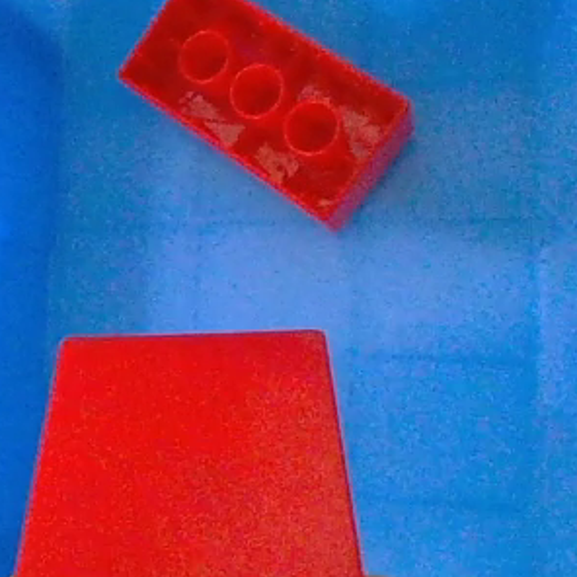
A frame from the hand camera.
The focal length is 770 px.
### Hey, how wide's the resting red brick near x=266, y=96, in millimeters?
31 mm

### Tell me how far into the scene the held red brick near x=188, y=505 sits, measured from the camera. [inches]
2.9 in

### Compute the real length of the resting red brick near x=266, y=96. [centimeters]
6.5 cm

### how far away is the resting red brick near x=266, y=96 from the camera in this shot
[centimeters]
17.8 cm

